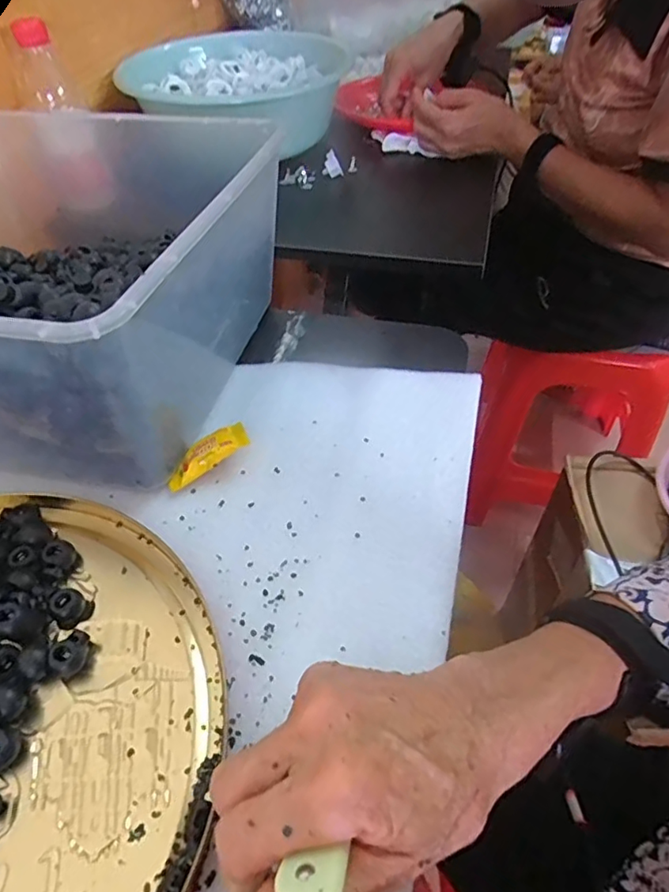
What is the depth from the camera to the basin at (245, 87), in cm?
71.7
